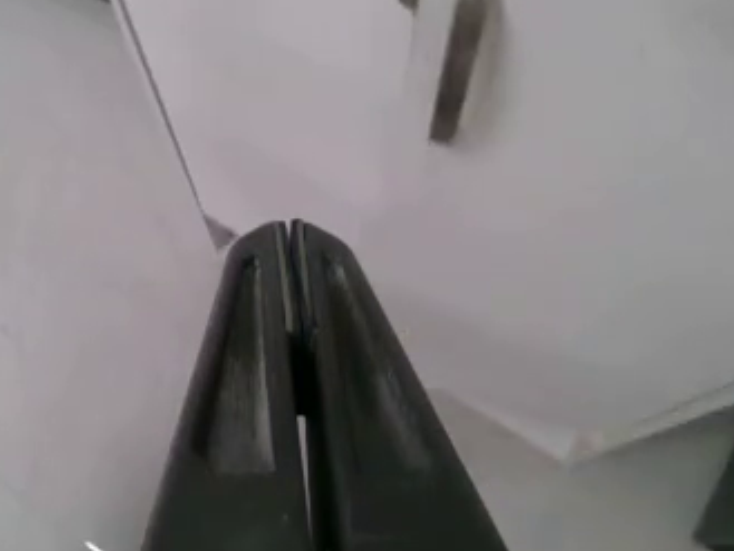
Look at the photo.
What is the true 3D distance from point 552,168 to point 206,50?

about 24.9 centimetres

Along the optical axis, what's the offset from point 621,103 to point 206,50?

about 12.6 centimetres

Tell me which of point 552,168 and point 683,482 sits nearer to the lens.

point 552,168

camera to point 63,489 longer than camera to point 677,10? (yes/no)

yes

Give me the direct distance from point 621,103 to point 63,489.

about 93.6 centimetres

